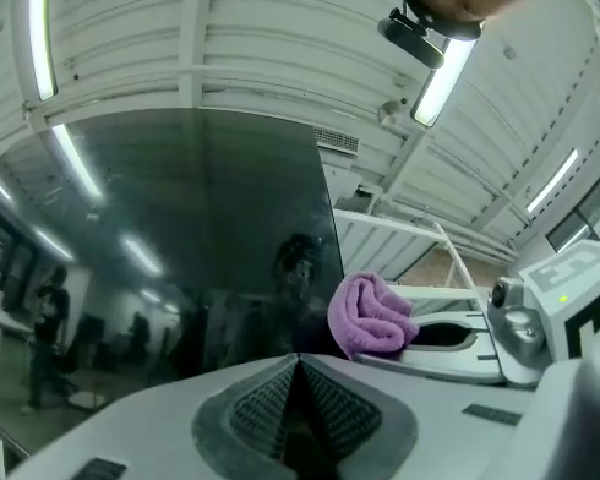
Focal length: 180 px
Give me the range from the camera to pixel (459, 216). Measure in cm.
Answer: 217.7 centimeters.
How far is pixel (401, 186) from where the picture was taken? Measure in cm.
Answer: Looks like 168.5 centimeters.
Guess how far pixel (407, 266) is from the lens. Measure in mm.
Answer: Depth: 1383 millimeters.
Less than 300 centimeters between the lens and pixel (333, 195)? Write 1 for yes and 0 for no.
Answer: 1
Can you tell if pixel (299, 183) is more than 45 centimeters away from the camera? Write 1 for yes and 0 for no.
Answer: 0
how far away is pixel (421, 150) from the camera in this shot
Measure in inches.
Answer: Pixel (421, 150) sits about 54.8 inches away.
